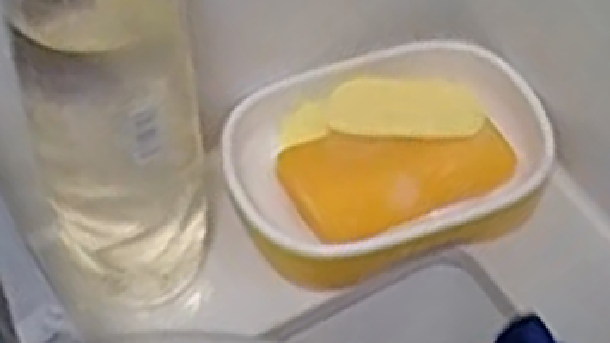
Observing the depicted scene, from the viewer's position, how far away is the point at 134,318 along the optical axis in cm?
62.2

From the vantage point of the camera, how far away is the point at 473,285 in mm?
620

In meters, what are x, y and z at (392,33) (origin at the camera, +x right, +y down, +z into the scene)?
(0.043, -0.068, 0.667)

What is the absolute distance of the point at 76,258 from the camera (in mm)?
570

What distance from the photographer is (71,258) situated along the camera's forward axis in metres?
0.575

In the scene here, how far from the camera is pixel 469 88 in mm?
640

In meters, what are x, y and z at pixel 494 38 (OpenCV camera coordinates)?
(0.089, -0.063, 0.643)

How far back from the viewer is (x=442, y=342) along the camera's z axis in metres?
0.620

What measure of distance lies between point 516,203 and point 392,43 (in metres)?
0.107

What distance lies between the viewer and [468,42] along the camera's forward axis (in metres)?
0.649

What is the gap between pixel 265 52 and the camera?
2.246 ft

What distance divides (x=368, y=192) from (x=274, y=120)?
0.216 feet

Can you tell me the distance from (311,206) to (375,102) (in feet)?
0.198

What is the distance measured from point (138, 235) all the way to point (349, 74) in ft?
0.486

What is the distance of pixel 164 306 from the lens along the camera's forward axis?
2.047 feet

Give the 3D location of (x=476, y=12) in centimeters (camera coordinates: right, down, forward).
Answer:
(8.1, -7.5, 64.3)
